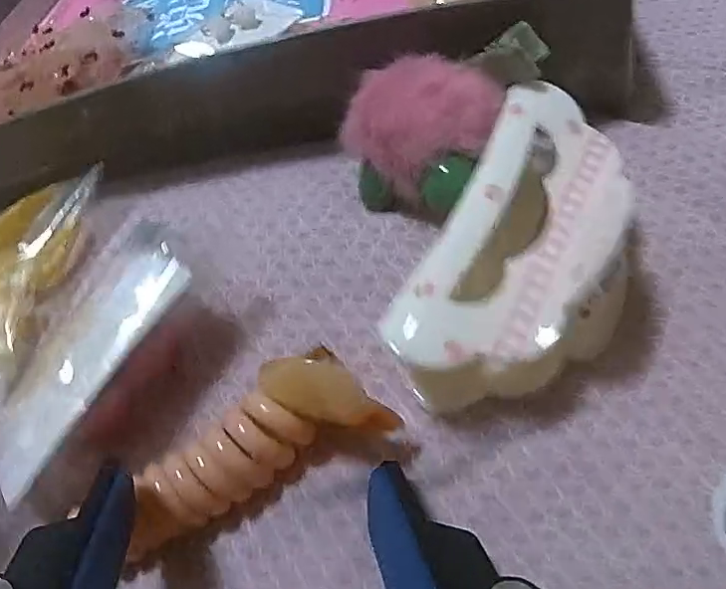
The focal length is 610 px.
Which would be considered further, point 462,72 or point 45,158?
point 45,158

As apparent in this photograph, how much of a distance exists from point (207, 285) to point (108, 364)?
0.04 m

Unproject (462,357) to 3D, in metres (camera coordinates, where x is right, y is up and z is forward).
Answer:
(0.018, -0.011, 0.110)

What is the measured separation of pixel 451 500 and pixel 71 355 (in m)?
0.09

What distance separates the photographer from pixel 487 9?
138 mm

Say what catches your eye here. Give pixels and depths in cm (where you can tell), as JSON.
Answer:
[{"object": "peach coil tie", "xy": [245, 457]}, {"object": "white card", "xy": [97, 368], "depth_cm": 12.7}]

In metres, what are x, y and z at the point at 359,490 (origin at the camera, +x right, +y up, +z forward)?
(0.000, -0.040, 0.120)

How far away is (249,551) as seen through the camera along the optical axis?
4.60 inches

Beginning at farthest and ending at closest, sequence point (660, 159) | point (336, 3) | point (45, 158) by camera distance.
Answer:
point (336, 3), point (45, 158), point (660, 159)

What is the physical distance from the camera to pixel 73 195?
175 mm

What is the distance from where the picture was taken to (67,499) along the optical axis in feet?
0.41

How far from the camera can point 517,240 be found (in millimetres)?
121

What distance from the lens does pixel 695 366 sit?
11.7 centimetres

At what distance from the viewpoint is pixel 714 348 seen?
0.384 ft

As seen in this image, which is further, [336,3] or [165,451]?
[336,3]

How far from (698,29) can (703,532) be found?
0.16 metres

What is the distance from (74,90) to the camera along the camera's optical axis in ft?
0.68

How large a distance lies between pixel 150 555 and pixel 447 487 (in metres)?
0.07
